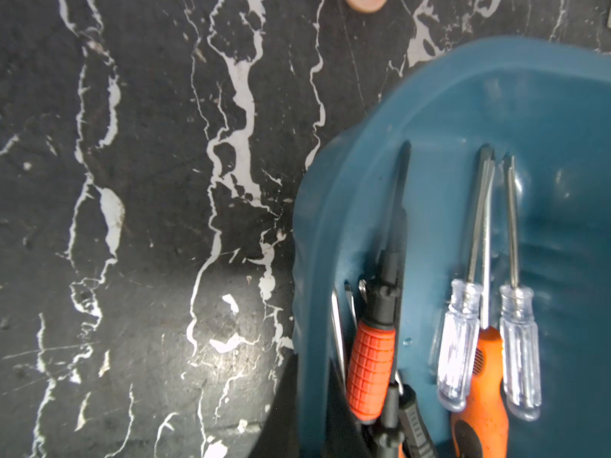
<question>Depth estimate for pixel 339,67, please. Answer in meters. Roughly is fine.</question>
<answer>Its depth is about 0.13m.</answer>
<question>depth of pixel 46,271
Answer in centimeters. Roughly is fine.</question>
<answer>Maybe 11cm.</answer>
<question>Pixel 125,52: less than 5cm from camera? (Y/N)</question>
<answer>N</answer>
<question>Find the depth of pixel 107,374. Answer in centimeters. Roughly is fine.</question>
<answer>Pixel 107,374 sits about 12cm away.</answer>
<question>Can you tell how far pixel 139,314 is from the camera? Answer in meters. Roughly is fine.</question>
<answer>0.12m, roughly.</answer>
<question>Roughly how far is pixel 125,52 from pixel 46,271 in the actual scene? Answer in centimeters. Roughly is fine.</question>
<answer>~9cm</answer>
